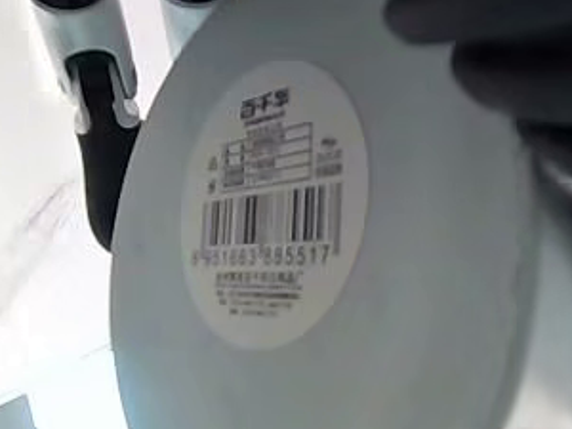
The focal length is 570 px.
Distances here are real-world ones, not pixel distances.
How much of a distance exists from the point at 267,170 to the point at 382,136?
0.86 inches

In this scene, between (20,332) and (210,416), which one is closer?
(210,416)

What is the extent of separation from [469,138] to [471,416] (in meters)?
0.03

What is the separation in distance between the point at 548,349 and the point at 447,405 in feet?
0.04

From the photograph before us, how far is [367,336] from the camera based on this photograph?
78 millimetres

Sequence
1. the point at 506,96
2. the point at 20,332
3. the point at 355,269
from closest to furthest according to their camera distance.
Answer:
the point at 506,96
the point at 355,269
the point at 20,332

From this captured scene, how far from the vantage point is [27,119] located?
755mm

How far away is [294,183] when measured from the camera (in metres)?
0.09

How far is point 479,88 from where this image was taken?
0.06m

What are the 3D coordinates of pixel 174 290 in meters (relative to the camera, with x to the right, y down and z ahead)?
(-0.019, 0.013, 0.107)

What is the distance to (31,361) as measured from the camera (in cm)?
101.0

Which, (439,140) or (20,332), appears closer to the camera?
(439,140)

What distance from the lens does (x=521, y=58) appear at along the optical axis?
0.187 ft

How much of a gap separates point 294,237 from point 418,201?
2.2 centimetres

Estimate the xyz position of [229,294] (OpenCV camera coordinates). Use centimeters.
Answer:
(-0.9, 1.3, 9.7)

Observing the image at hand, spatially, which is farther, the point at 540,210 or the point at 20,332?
the point at 20,332

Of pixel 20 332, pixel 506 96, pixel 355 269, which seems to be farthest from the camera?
pixel 20 332

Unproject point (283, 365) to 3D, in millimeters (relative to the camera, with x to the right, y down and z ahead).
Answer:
(0, 22, 88)

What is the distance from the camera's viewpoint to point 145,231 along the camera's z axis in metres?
0.11

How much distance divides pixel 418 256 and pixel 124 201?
0.224 ft

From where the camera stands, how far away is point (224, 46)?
103 mm

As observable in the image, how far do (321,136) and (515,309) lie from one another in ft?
0.12

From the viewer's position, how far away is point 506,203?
0.07 metres
